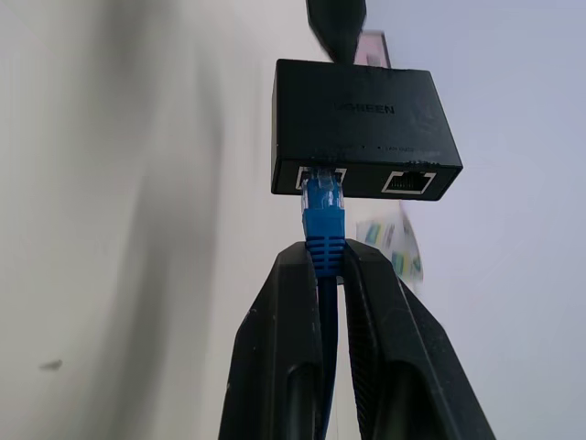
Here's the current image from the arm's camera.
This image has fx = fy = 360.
need distance the spot at pixel (343, 191) to the spot at pixel (298, 267)
I need it in millimetres. No need to be exact. Answer in a sentence. The segment joining the spot at pixel (343, 191) and the spot at pixel (298, 267) has a length of 42 millimeters.
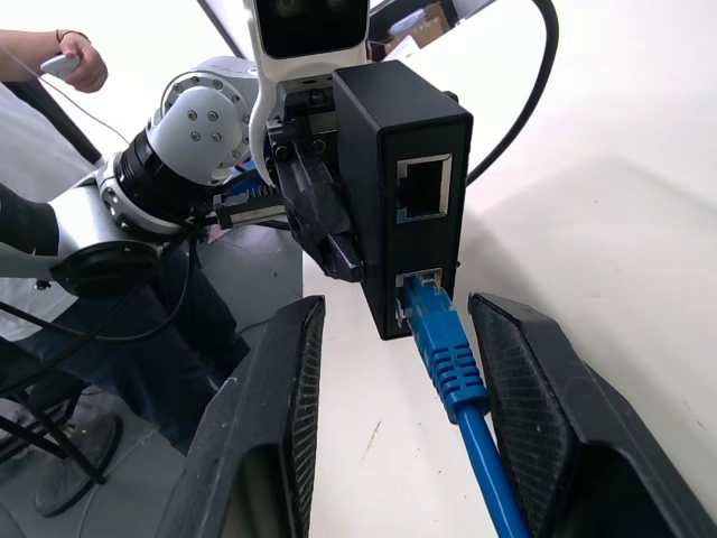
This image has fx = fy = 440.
need distance the spot at pixel (556, 485) to the spot at pixel (453, 314)
I need it in millimetres. No need to be exact. Answer in a sentence. The segment joining the spot at pixel (556, 485) and the spot at pixel (453, 314) has a length of 51 millimeters.
